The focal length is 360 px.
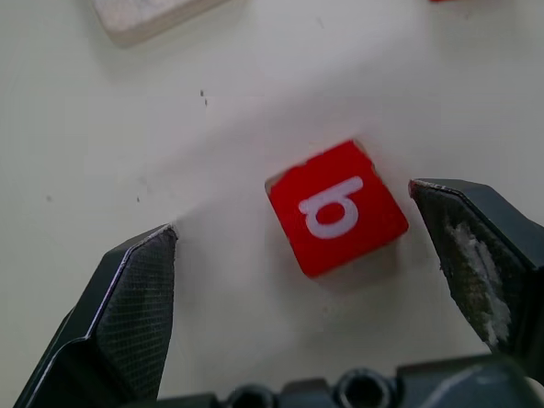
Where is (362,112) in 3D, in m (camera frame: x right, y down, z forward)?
(0.028, -0.029, 0.115)

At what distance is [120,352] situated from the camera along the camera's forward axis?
0.216 feet

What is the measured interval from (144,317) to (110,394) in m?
0.016

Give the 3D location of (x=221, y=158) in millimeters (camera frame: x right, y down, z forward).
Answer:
(-16, -14, 114)

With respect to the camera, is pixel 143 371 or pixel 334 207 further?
pixel 334 207

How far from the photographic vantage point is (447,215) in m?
0.082

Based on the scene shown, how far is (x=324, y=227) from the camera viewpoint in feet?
0.312

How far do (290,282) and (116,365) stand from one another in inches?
2.13

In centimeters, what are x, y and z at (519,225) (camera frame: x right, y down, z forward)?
(4.5, 0.4, 6.7)

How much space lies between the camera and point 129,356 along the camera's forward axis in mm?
67

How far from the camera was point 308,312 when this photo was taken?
0.340ft

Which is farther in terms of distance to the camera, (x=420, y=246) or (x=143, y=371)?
(x=420, y=246)

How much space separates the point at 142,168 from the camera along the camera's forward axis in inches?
4.54

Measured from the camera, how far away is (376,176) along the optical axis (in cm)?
9.8

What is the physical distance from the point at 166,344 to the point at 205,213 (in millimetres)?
41

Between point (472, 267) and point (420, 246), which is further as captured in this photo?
point (420, 246)

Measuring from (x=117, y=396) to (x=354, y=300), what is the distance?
0.213ft

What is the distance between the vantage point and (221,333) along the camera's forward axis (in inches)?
4.06

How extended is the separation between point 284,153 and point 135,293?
6.1 cm

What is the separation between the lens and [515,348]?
0.214ft

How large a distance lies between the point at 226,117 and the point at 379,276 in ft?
0.221
